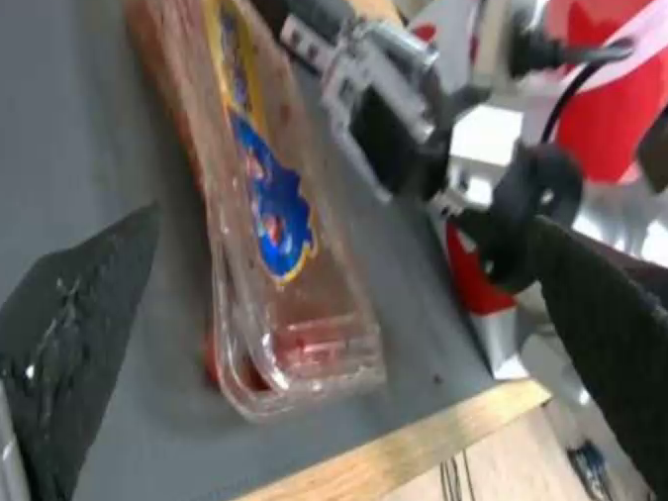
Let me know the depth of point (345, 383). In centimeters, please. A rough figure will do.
about 20 centimeters
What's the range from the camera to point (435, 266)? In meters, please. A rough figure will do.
about 0.43 meters
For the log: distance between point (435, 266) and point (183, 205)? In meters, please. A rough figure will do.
about 0.26 meters
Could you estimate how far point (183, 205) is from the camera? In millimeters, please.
about 228 millimeters
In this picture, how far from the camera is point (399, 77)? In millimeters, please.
about 233 millimeters
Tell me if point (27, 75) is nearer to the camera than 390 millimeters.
yep
